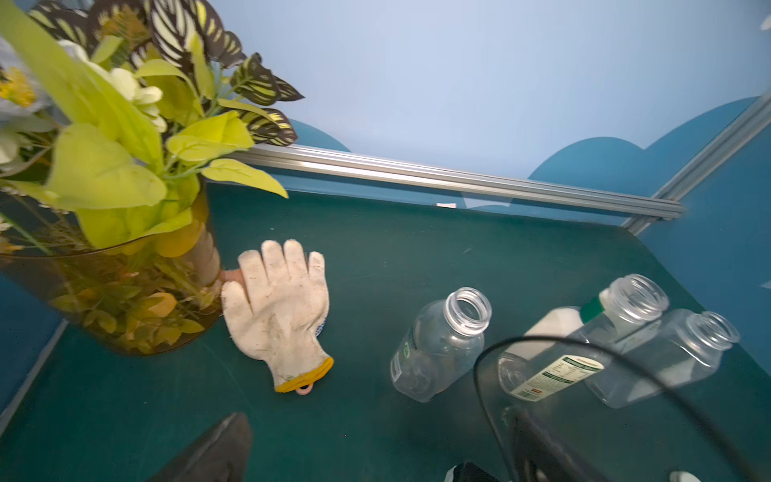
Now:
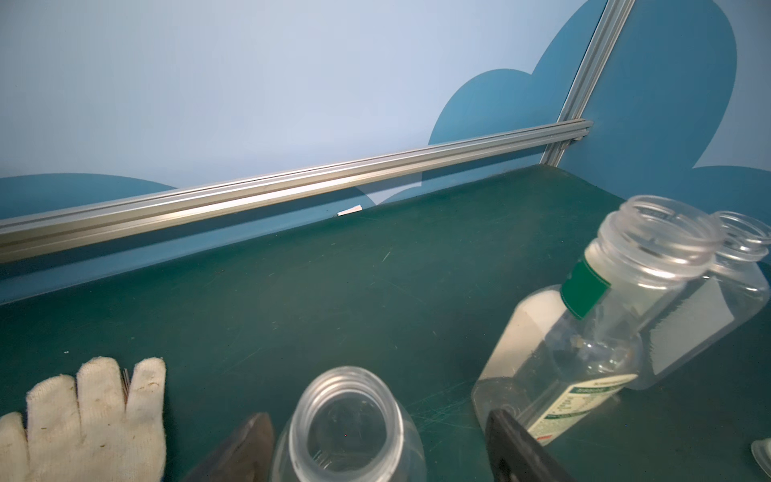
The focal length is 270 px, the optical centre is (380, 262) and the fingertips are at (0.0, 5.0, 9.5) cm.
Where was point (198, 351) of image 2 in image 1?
[340, 259]
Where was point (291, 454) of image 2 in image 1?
[446, 308]
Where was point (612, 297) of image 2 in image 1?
[604, 317]
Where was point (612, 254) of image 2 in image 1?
[612, 297]
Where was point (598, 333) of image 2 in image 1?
[591, 334]
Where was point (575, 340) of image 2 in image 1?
[578, 335]
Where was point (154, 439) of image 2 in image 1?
[324, 294]
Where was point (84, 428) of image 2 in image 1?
[290, 273]
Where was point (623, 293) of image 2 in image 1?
[610, 317]
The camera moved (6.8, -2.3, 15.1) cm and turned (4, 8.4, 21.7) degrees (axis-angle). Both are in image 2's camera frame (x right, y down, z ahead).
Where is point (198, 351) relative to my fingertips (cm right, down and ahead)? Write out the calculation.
In image 1: (340, 259)
Lens distortion: small
With the camera's turn undone = (340, 259) rotated by (-4, -8.4, -21.7) degrees = (304, 301)
Disparity in x = 304 - 198 = 106 px
Pixels from centre = 304 - 380 = -76 px
Depth = (focal length * move right - pixels from centre * move ahead) / disparity = (270 * 6.8 - (-76) * 15.1) / 106 = (1836 - (-1147.6)) / 106 = 2983.6 / 106 = 28.1 cm
Right of the camera: about -18.9 cm
Down from the camera: about 8.6 cm
Offset = (right, down, depth) - fingertips = (-18.9, 8.6, 28.1) - (0.0, 5.0, 9.5) = (-18.9, 3.6, 18.6) cm
Between the fingers? no
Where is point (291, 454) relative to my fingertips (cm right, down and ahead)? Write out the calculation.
In image 1: (446, 308)
Lens distortion: small
With the camera's turn undone = (446, 308) rotated by (-4, -8.4, -21.7) degrees = (422, 306)
Disparity in y = 306 - 454 = -148 px
Pixels from centre = 306 - 262 = 44 px
Depth = (focal length * move down - pixels from centre * move ahead) / disparity = (270 * (-2.3) - 44 * 15.1) / (-148) = (-621 - 664.4) / (-148) = -1285.4 / (-148) = 8.7 cm
Right of the camera: about -2.9 cm
Down from the camera: about 5.7 cm
Offset = (right, down, depth) - fingertips = (-2.9, 5.7, 8.7) - (0.0, 5.0, 9.5) = (-2.9, 0.7, -0.8) cm
Between the fingers? maybe
